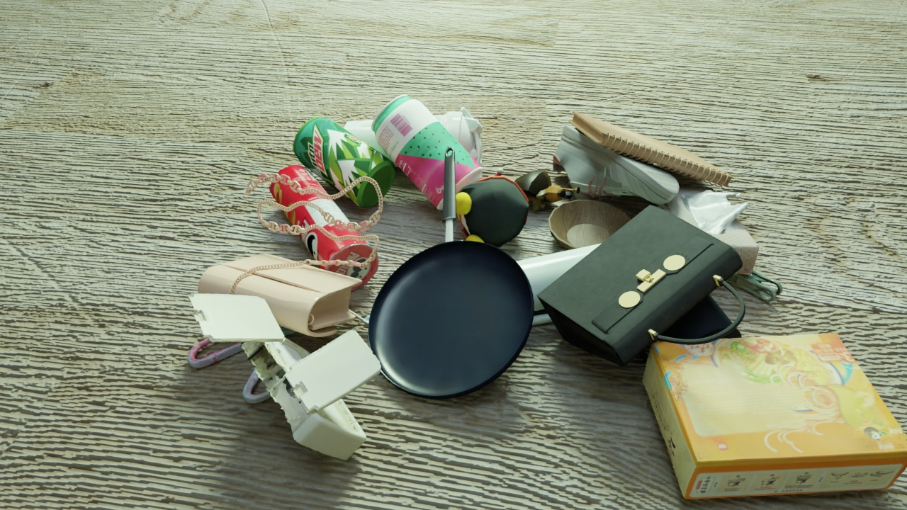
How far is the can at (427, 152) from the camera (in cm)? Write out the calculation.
Opposite edges: (383, 107), (460, 189)
Actual size across the view ≈ 16.4 cm
Size in pixels = √((460 - 383)² + (189 - 107)²) = 112 px
Focal length ≈ 650 px
Depth = focal length · actual size / size in pixels = 650 · 16.4 / 112 = 95.2 cm
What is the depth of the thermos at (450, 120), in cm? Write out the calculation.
Opposite edges: (345, 122), (481, 139)
Actual size across the view ≈ 22.0 cm
Size in pixels = √((481 - 345)² + (139 - 122)²) = 137 px
Depth = focal length · actual size / size in pixels = 650 · 22.0 / 137 = 104.4 cm
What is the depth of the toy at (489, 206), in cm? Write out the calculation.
Opposite edges: (497, 174), (497, 247)
Actual size across the view ≈ 10.1 cm
Size in pixels = 247 - 174 = 73 px
Depth = focal length · actual size / size in pixels = 650 · 10.1 / 73 = 89.9 cm
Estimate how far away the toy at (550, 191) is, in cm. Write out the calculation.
Opposite edges: (529, 207), (579, 188)
Actual size across the view ≈ 7.8 cm
Size in pixels = √((579 - 529)² + (207 - 188)²) = 53 px
Depth = focal length · actual size / size in pixels = 650 · 7.8 / 53 = 95.7 cm
